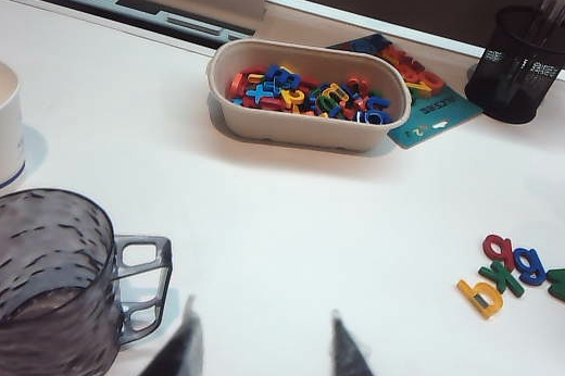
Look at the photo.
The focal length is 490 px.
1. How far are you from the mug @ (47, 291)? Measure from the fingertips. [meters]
0.272 m
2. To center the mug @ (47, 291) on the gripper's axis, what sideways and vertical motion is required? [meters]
left 0.158 m / down 0.166 m
